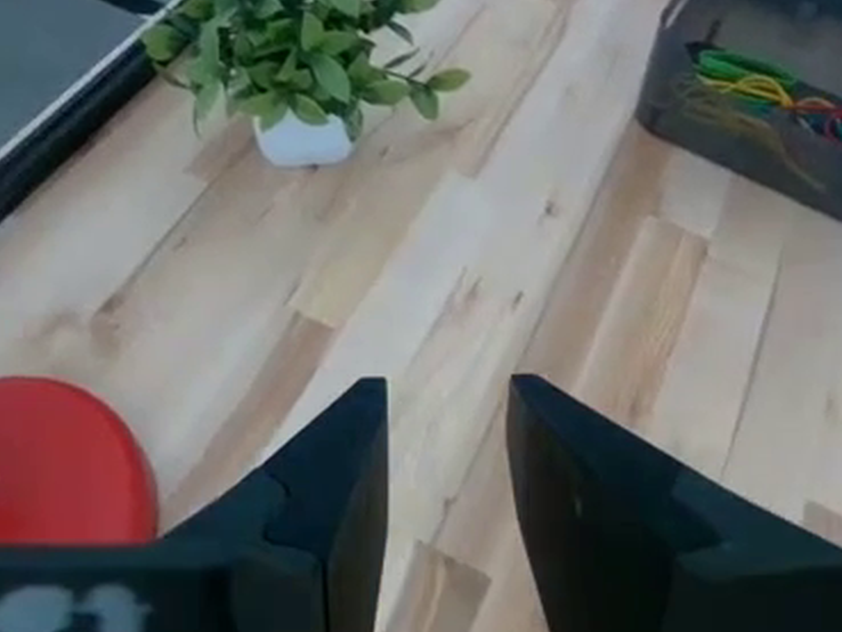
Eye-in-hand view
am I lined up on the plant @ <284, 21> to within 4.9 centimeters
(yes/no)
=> No.
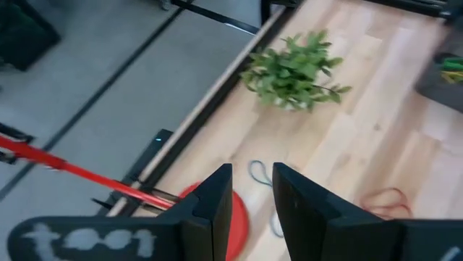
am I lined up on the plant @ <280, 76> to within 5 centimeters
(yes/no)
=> No.
